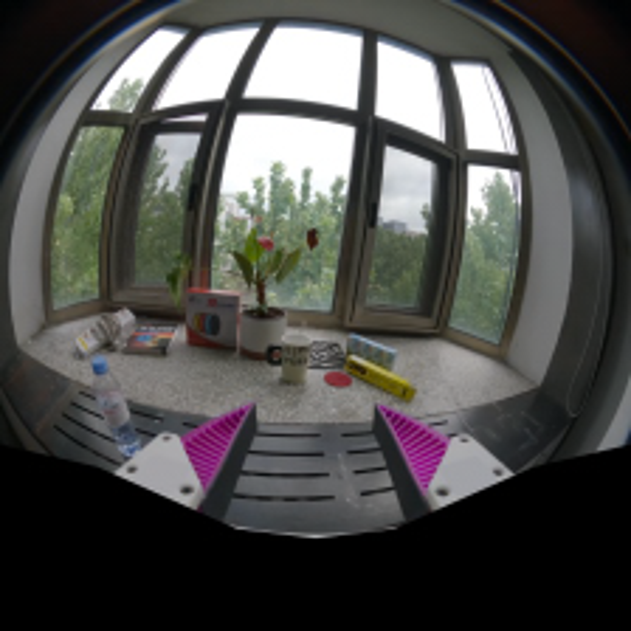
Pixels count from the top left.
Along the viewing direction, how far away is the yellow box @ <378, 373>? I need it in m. About 0.746 m
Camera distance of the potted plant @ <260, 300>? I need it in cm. About 84.9 cm
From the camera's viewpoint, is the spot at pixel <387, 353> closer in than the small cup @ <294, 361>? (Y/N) N
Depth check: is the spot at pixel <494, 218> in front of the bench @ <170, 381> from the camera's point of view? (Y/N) N
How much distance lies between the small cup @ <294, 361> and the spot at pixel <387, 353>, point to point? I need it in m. About 0.339 m
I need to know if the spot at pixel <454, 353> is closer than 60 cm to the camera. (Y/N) N
